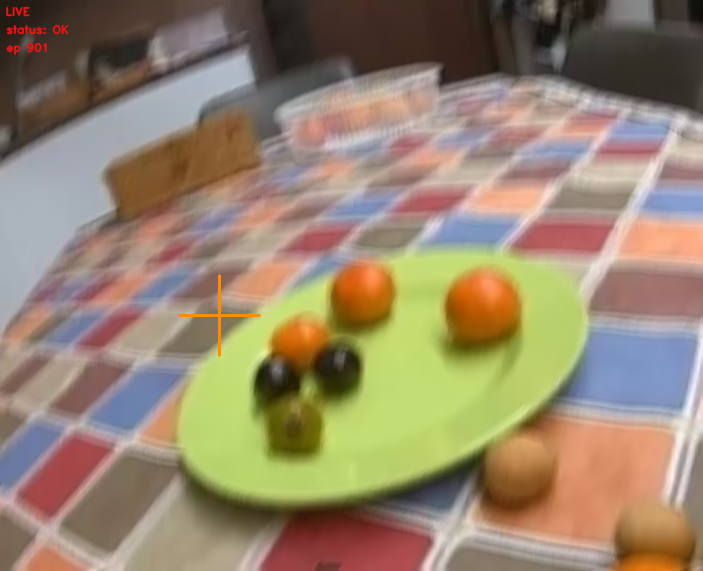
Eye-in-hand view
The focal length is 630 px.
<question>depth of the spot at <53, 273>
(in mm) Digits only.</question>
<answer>909</answer>
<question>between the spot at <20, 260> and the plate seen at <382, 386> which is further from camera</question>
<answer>spot at <20, 260></answer>
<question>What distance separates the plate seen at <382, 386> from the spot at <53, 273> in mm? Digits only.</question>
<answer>770</answer>
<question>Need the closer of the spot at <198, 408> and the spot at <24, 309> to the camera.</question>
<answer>spot at <198, 408></answer>
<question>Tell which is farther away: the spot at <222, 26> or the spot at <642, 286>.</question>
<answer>spot at <222, 26></answer>
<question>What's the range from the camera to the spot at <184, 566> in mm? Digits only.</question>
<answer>252</answer>
